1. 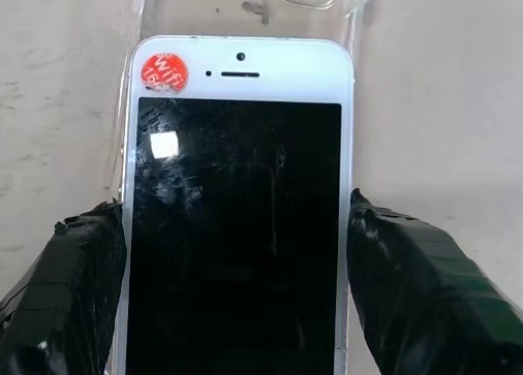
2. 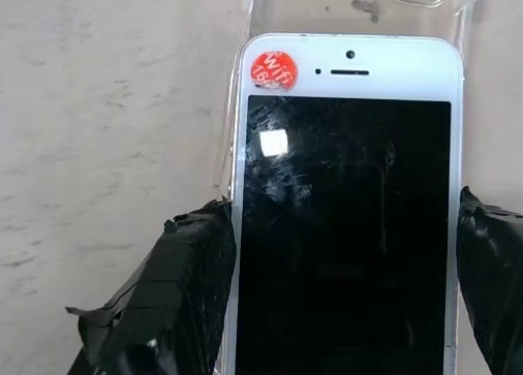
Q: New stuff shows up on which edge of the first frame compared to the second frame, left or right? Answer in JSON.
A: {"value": "right"}
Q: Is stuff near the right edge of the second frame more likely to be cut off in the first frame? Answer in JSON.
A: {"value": "no"}
